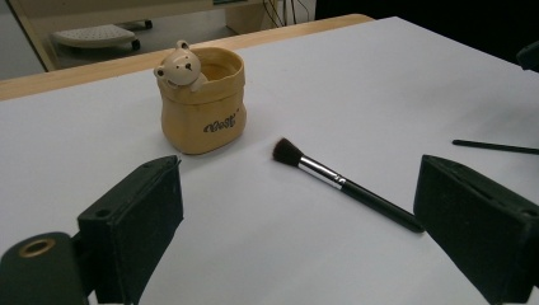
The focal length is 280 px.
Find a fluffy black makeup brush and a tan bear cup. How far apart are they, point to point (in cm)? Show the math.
Fluffy black makeup brush: at (346, 184), depth ≈ 24.6 cm
Tan bear cup: at (202, 104), depth ≈ 23.3 cm
Offset in the image plane ≈ 14.3 cm
Depth offset = 24.6 − 23.3 = 1.3 cm
Straight-line distance = √(offset in the image plane² + depth offset²) = √(14.3² + 1.3²) = 14.4 cm
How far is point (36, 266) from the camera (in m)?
0.054
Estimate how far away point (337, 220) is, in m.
0.229
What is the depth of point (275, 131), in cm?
30.6
